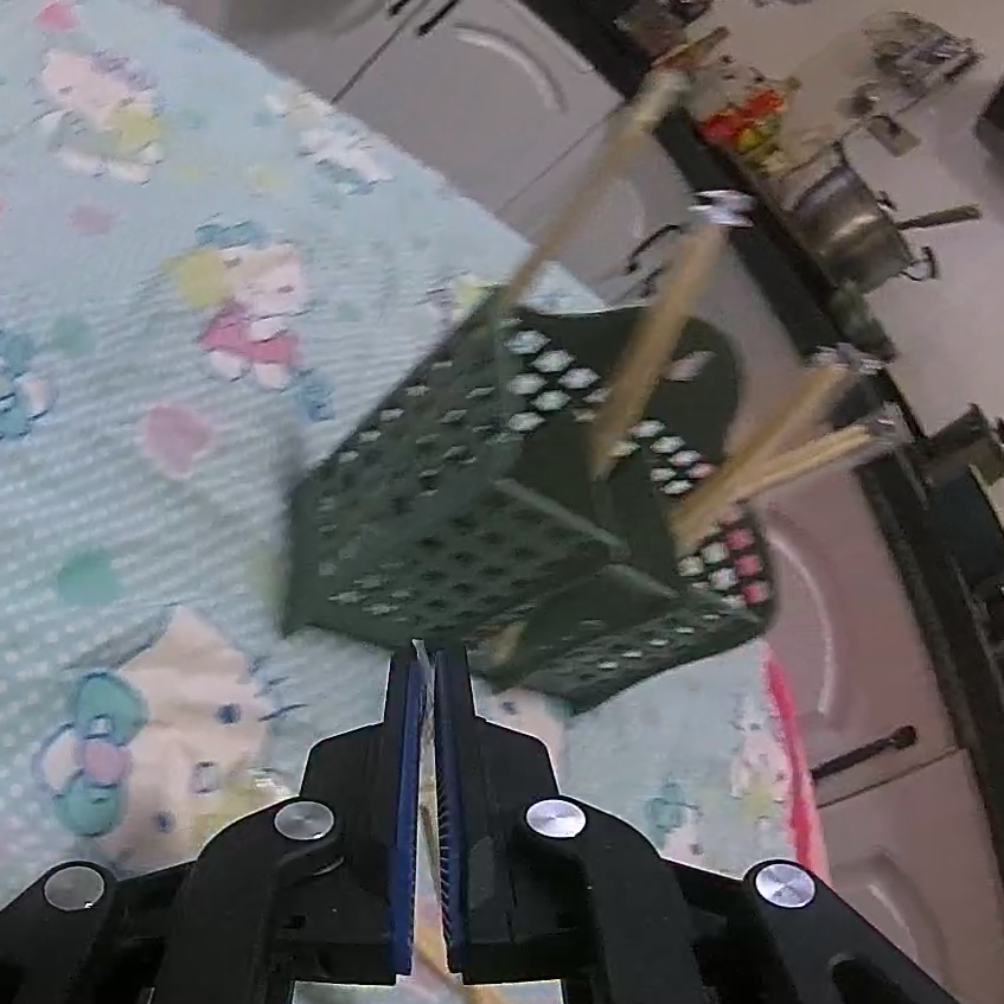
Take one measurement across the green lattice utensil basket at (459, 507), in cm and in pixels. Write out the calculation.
Physical size ≈ 9.4 cm
Edge pixels: (403, 380), (594, 575)
Apparent size = sqrt((594 - 403)^2 + (575 - 380)^2) = 273 px
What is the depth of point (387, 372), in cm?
38.7
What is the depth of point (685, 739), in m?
0.409
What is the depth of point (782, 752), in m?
0.482
